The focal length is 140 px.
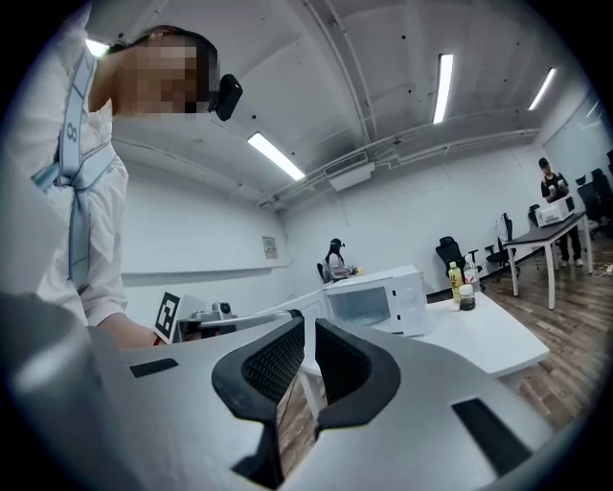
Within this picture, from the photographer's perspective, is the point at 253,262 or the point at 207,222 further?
the point at 253,262

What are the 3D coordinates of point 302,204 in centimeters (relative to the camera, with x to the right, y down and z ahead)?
(-13.2, -113.0, 375.4)

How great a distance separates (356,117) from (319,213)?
7.177ft

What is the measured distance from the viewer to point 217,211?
7.674 feet

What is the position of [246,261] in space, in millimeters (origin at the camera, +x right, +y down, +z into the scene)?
(-1164, 270, 2658)

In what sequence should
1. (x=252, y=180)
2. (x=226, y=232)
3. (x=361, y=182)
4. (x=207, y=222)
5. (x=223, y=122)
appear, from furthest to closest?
(x=361, y=182), (x=252, y=180), (x=226, y=232), (x=207, y=222), (x=223, y=122)

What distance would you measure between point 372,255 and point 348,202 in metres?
1.32

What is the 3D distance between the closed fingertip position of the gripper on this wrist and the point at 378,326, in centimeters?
61.3

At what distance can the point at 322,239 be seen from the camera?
11.314ft

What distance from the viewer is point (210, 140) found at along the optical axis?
1.64 meters

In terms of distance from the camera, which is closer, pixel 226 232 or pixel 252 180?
pixel 226 232

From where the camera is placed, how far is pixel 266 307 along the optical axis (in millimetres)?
2782

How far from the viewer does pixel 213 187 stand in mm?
2330

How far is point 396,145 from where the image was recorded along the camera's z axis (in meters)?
2.46

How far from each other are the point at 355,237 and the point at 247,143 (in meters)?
2.76

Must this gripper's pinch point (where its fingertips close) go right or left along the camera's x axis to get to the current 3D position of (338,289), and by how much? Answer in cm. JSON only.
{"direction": "right", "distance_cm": 15.1}

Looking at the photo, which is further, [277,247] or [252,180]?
[277,247]

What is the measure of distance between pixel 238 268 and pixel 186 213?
4.212 feet

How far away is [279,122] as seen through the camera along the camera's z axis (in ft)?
5.93

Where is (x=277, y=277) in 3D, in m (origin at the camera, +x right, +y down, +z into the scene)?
(-0.694, 0.705, 3.287)

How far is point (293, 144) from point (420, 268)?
3402 mm

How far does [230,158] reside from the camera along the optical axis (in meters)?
2.09

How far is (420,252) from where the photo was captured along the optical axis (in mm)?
2496

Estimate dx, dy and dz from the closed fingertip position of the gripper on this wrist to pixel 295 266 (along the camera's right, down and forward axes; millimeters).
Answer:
(-296, 436, 3615)

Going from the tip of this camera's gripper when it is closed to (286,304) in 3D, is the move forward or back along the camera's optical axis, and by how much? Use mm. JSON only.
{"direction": "forward", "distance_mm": 404}

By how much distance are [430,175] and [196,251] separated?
467.5 centimetres

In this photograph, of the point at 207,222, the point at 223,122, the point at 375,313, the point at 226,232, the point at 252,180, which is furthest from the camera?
the point at 252,180
